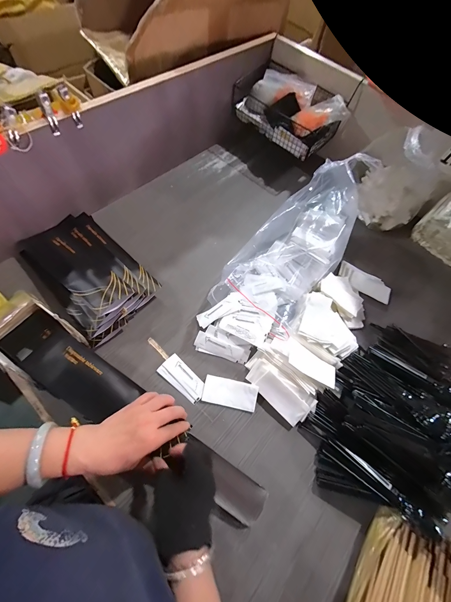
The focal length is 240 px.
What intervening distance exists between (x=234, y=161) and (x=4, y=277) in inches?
25.47

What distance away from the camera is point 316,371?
0.442m

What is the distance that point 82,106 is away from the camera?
1.418 ft

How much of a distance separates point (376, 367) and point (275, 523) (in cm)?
31.0

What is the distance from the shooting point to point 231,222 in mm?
601

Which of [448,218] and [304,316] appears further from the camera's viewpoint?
[448,218]

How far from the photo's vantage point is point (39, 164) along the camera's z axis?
48.6cm

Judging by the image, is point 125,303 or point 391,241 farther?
point 391,241

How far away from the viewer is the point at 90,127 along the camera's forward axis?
0.471 metres

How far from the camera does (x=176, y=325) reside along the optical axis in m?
0.497

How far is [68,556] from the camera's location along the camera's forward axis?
8.01 inches

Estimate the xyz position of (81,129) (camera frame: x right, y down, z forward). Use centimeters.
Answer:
(-27.2, -32.3, 46.0)

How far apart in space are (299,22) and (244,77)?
1410mm

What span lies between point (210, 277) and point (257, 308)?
4.97 inches

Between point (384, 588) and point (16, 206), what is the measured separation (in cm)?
94.7

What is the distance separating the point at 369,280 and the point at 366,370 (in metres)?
0.225

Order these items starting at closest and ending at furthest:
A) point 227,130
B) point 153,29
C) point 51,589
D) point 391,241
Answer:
point 51,589, point 153,29, point 391,241, point 227,130

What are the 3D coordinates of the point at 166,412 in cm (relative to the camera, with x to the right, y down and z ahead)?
(-8.8, 16.5, 36.2)

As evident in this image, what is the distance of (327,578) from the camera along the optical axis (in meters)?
0.360

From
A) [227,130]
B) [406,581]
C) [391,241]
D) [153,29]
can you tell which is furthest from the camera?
[227,130]

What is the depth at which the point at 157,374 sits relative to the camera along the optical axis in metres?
0.448

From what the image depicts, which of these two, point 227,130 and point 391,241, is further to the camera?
point 227,130

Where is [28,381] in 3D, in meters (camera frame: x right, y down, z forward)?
(-0.320, 0.131, 0.397)
